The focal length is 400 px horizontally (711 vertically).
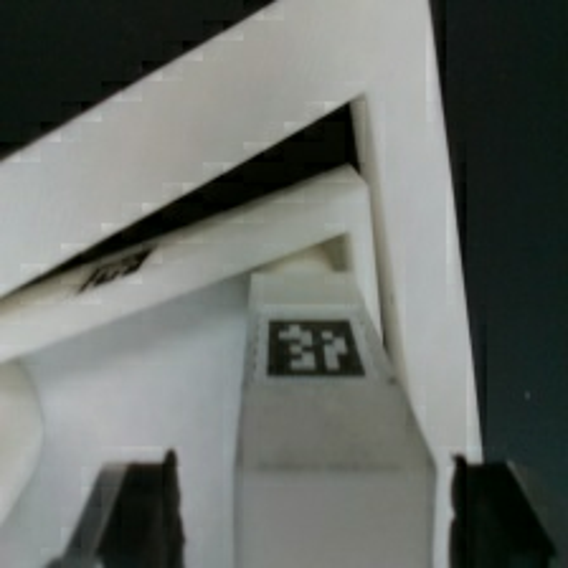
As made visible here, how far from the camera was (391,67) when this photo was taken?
0.361 ft

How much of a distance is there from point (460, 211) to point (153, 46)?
0.112 metres

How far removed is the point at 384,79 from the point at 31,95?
4.49 inches

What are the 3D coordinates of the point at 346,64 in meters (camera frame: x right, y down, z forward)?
(0.016, -0.033, 0.110)

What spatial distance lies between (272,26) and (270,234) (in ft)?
0.107

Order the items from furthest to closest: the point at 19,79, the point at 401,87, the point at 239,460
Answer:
the point at 19,79 > the point at 401,87 > the point at 239,460

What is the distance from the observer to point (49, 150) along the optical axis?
109mm

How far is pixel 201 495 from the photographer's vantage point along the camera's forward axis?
0.156 metres

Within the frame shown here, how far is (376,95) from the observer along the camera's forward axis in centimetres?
11.1

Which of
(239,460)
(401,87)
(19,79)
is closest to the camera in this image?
(239,460)

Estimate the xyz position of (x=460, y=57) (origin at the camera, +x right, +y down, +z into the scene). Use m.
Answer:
(0.059, -0.043, 0.138)

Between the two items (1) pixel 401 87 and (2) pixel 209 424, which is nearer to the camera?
(1) pixel 401 87

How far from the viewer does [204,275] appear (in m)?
0.120

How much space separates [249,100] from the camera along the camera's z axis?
0.360 ft

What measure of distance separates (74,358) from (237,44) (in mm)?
91

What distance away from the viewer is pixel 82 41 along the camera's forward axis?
132mm

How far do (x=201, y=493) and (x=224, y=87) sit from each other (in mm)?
91

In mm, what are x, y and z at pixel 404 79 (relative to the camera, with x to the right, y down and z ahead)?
(32, -31, 111)

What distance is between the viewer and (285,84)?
0.110 m

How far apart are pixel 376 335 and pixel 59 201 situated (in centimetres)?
8.8

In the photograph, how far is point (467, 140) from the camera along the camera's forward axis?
142mm

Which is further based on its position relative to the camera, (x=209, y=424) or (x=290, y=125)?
(x=209, y=424)

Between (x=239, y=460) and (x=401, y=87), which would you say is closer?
(x=239, y=460)
